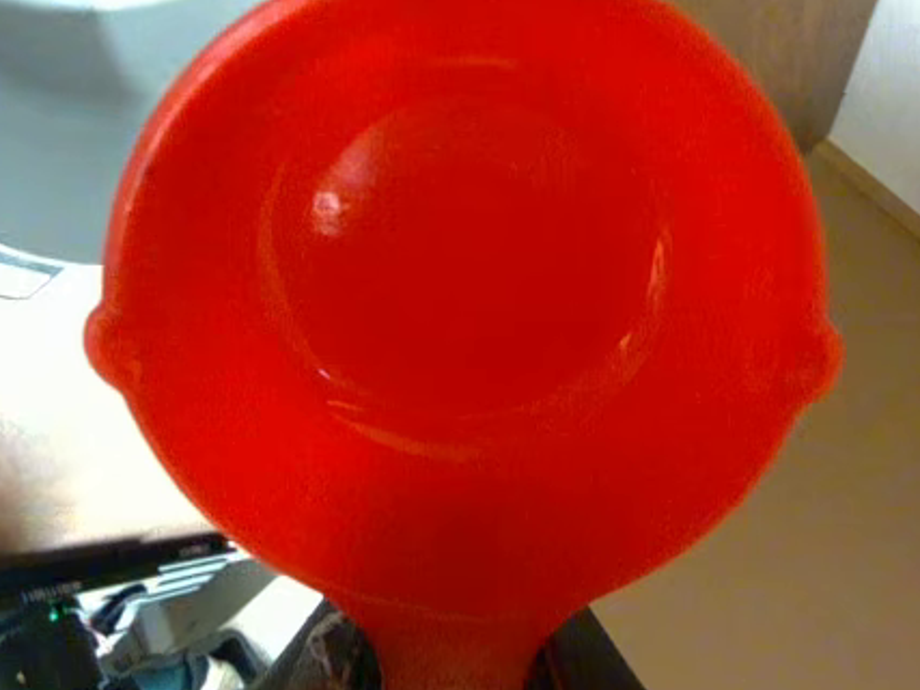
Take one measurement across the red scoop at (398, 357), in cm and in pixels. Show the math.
Actual size ≈ 7.5 cm
Edge pixels: (212, 518), (737, 68)
Size in the image = √((737 - 212)² + (518 - 68)²) = 691 px
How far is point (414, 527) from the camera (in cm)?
8.8
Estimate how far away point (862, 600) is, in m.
0.67
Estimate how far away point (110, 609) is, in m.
0.52
